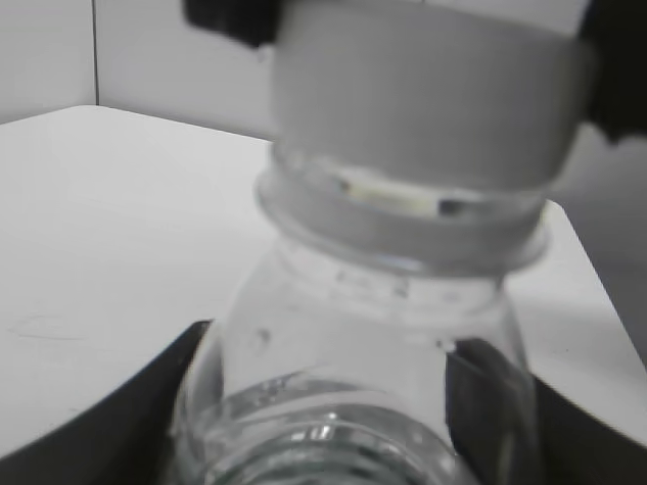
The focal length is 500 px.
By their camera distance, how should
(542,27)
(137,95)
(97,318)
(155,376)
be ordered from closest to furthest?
1. (155,376)
2. (97,318)
3. (542,27)
4. (137,95)

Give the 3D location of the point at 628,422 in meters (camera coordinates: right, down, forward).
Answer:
(0.161, 0.095, 0.268)

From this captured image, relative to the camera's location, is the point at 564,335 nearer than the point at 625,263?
Yes

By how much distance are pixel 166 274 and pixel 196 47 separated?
1.210ft

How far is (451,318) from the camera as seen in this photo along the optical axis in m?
0.335

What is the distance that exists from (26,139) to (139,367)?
1.140ft

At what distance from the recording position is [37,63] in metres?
0.552

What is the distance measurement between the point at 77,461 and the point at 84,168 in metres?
0.426

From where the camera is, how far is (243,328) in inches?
10.97

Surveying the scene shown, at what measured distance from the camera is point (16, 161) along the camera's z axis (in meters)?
0.431

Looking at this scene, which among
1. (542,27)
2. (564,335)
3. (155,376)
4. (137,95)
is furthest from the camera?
(137,95)

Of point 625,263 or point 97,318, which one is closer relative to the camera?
point 97,318

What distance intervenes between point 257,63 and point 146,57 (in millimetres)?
139

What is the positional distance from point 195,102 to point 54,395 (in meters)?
0.464

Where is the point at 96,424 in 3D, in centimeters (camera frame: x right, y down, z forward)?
(-3.4, 2.7, 7.7)

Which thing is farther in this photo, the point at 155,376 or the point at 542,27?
the point at 542,27

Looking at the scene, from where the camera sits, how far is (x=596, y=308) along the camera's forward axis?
1.227 ft

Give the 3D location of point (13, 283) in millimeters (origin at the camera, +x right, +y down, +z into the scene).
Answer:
(-171, 22, 281)

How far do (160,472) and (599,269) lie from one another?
1.871 feet

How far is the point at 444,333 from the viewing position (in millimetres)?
315

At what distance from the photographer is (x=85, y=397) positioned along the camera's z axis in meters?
0.219

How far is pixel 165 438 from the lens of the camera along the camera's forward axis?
0.279 ft

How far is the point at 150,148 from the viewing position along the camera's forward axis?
52.1cm
